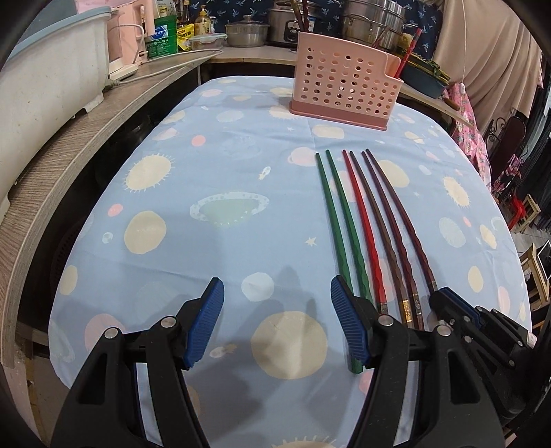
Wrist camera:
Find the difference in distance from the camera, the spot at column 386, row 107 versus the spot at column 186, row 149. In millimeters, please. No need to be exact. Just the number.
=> 52
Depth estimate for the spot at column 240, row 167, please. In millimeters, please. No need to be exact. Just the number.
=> 231
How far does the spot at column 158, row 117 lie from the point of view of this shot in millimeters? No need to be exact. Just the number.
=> 471
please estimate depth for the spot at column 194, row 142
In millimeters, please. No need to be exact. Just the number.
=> 257
